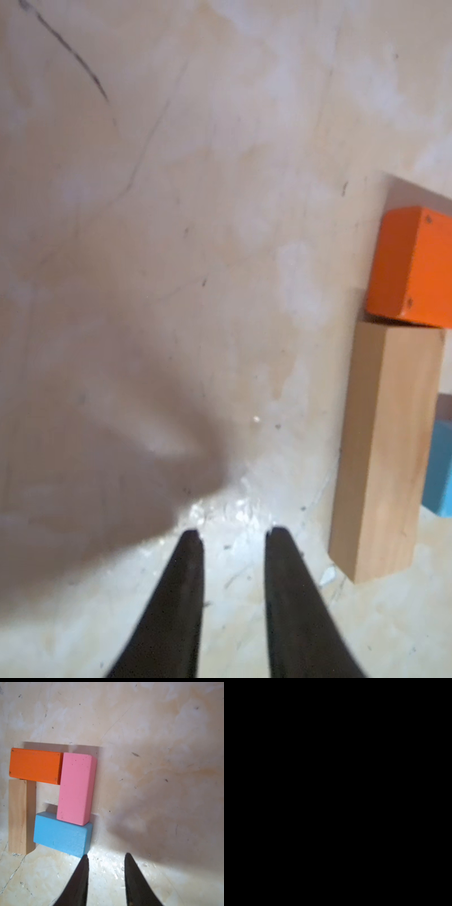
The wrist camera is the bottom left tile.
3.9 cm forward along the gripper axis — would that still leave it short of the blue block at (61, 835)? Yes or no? no
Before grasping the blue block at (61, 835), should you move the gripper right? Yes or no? no
